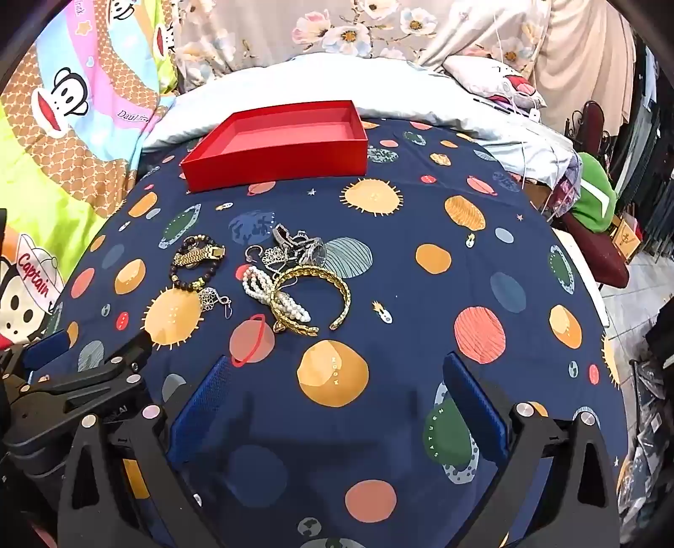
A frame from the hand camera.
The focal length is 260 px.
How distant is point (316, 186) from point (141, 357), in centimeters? 25.2 centimeters
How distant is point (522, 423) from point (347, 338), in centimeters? 13.3 centimeters
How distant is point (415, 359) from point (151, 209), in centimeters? 38.0 centimeters
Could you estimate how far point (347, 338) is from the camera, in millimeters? 180 millimeters
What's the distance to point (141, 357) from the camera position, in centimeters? 11.3 centimeters
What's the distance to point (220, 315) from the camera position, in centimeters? 19.1 centimeters
